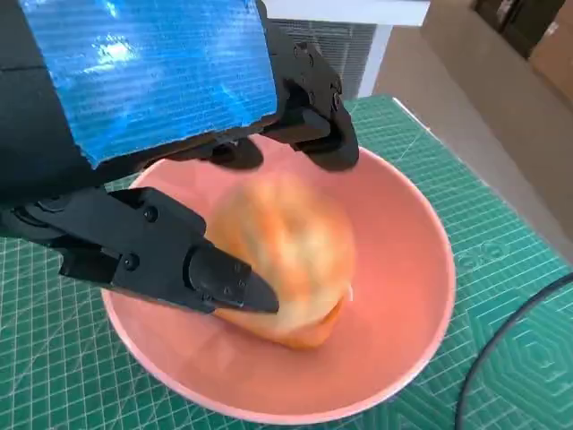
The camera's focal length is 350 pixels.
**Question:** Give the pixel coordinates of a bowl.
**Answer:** x=413, y=296

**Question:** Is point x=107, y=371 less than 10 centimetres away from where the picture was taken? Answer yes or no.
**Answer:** No.

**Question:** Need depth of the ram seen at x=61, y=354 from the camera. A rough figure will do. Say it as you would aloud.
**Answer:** Not in this picture.

